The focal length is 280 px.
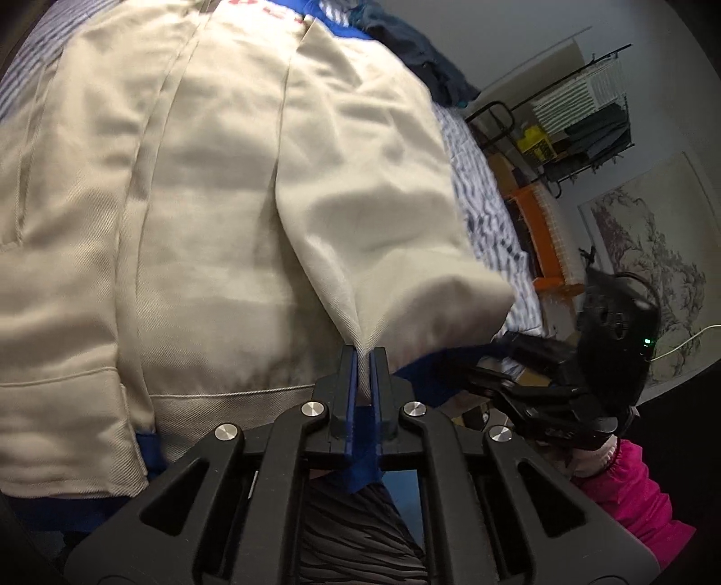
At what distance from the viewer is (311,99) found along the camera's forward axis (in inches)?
7.85

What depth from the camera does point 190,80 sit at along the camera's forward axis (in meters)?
0.131

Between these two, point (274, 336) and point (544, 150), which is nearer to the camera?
point (274, 336)

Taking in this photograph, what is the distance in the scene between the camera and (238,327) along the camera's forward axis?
11.9cm

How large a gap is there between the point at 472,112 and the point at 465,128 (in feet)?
7.191

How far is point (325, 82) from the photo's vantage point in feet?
0.733

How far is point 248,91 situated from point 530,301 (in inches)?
17.90

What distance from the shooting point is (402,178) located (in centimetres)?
22.4

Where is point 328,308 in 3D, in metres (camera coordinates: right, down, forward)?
(-0.016, 0.011, 0.138)

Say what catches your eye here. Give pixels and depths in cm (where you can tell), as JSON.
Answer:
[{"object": "orange crate", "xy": [541, 233], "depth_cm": 157.1}, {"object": "clothes rack", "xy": [581, 112]}, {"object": "large beige jacket", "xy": [216, 216], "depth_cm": 13.3}, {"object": "dark garment", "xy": [423, 53], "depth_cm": 40.0}]

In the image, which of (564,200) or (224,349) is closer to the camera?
(224,349)

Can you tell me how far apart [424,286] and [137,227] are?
0.153 meters

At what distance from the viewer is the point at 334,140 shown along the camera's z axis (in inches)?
7.74

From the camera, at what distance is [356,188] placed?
0.607ft

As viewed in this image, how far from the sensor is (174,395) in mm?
92

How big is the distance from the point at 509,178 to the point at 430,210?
2012 mm

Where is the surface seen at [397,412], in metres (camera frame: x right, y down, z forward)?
(0.012, 0.039, 0.079)

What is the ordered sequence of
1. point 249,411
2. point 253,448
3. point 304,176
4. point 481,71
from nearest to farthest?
point 253,448 → point 249,411 → point 304,176 → point 481,71
